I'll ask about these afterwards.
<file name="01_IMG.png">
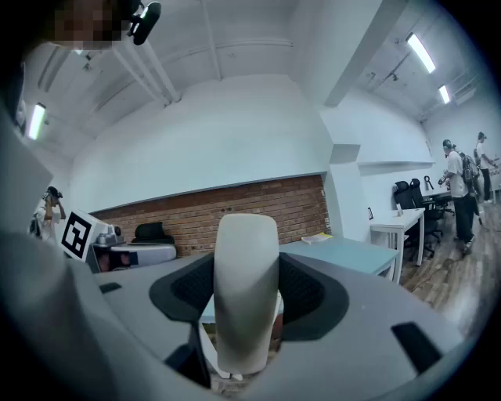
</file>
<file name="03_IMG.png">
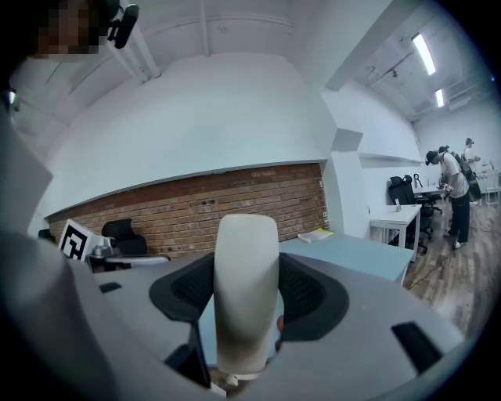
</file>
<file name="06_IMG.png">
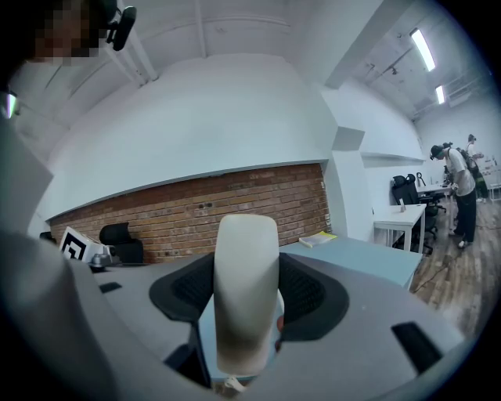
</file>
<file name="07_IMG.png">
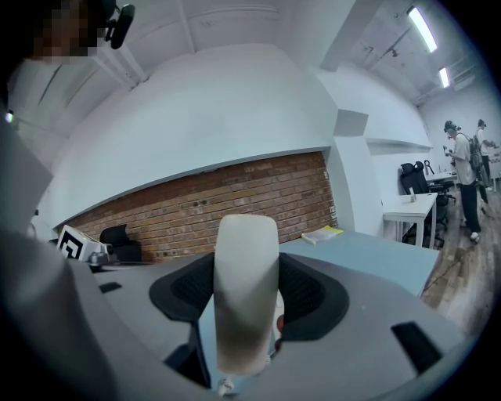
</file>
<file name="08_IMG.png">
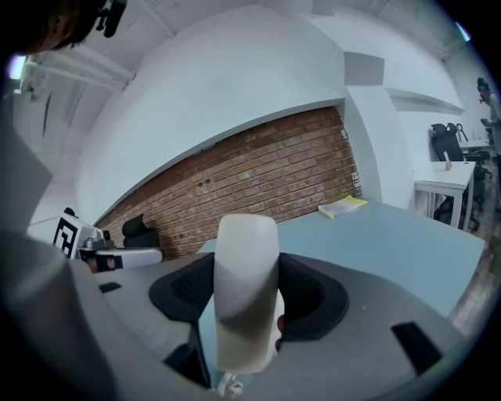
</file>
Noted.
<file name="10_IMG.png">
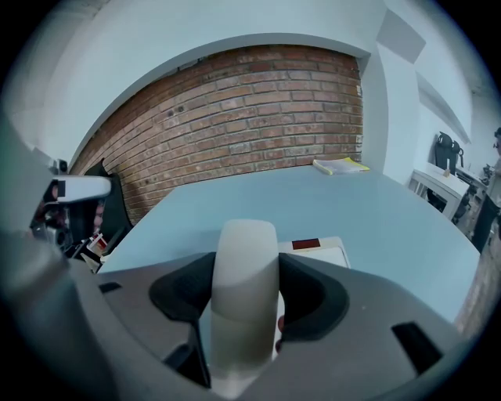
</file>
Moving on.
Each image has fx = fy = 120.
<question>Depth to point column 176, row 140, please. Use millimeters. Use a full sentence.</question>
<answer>Point column 176, row 140 is at a depth of 594 mm.</answer>
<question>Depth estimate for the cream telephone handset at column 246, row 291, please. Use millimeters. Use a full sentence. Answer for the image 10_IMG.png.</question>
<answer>The camera's distance to the cream telephone handset at column 246, row 291 comes out to 71 mm.</answer>
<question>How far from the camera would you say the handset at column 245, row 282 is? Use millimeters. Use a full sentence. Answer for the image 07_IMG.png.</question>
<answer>From where the picture was taken, the handset at column 245, row 282 is about 76 mm away.</answer>
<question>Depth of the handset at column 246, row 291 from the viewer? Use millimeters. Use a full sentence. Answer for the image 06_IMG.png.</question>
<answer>The estimated depth of the handset at column 246, row 291 from the camera is 75 mm.</answer>
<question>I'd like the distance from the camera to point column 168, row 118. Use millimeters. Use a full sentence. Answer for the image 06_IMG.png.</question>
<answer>Seen from the camera, point column 168, row 118 lies at a depth of 805 mm.</answer>
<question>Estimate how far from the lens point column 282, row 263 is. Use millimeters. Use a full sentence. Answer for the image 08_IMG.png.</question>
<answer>Point column 282, row 263 sits 82 mm from the camera.</answer>
